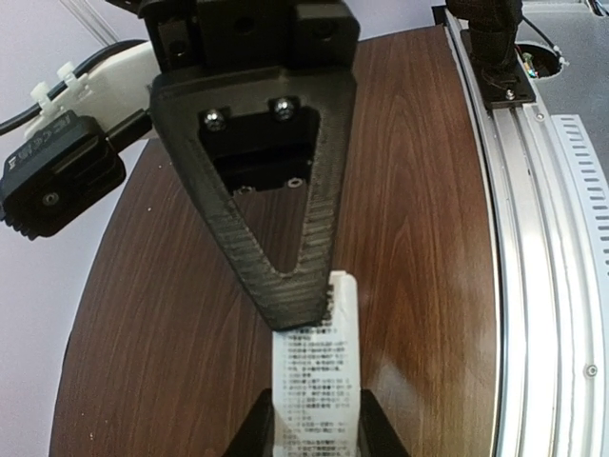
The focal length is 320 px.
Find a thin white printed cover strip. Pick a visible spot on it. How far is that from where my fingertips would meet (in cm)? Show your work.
Where the fingertips would meet: at (316, 404), depth ≈ 9.3 cm
Thin white printed cover strip: at (317, 376), depth ≈ 8.1 cm
Ahead = object depth − fingertip depth = 8.1 − 9.3 = -1.2 cm
Right of the fingertips ≈ 0.0 cm
Down from the fingertips ≈ -1.6 cm
Distance = √(ahead² + right² + down²) = √((-1.2)² + 0.0² + (-1.6)²) = 2.0 cm
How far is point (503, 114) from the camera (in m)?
0.318
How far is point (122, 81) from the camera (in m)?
0.095
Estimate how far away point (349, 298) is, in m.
0.088
